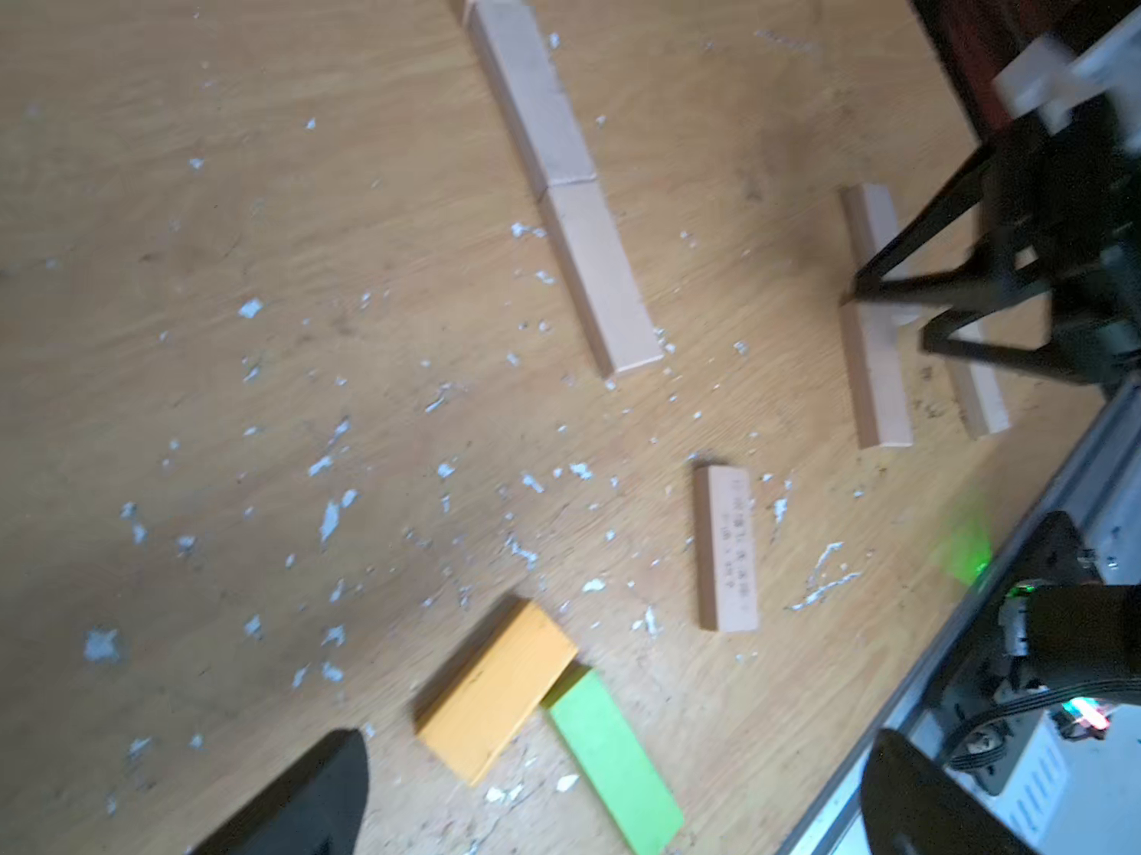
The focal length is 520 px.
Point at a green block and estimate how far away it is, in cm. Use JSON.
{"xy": [633, 792], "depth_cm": 21.4}
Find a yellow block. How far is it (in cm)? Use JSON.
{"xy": [475, 719], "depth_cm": 19.1}
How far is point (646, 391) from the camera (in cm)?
26.3
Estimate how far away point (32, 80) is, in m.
0.18
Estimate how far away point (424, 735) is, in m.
0.18
